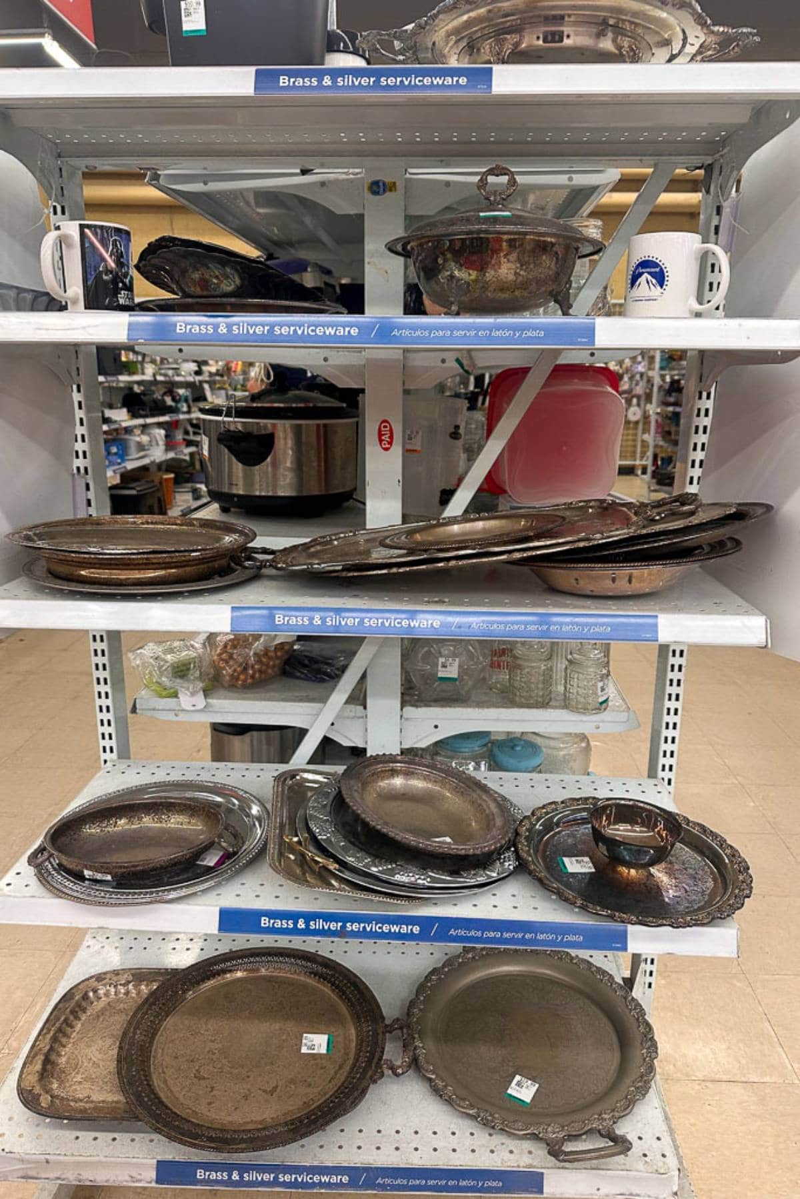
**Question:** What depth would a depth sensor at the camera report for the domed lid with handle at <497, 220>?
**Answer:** Approx. 3.7 feet.

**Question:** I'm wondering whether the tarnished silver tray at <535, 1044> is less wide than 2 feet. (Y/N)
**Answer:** Y.

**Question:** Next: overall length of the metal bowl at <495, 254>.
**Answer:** Approx. 0.8 feet.

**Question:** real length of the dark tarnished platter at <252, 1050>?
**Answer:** Approx. 1.3 feet.

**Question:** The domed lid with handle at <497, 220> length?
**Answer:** Approx. 0.8 feet.

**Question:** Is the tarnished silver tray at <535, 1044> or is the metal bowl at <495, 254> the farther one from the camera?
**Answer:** The tarnished silver tray.

